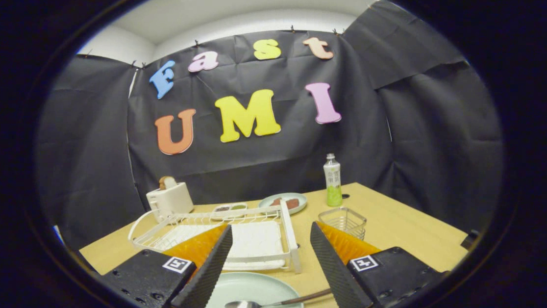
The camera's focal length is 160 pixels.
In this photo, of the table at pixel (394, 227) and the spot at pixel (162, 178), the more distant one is the spot at pixel (162, 178).
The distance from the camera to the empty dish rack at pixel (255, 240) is 345 mm.
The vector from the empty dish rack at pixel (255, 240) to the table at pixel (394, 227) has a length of 369 mm.
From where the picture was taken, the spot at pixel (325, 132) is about 836 mm away.
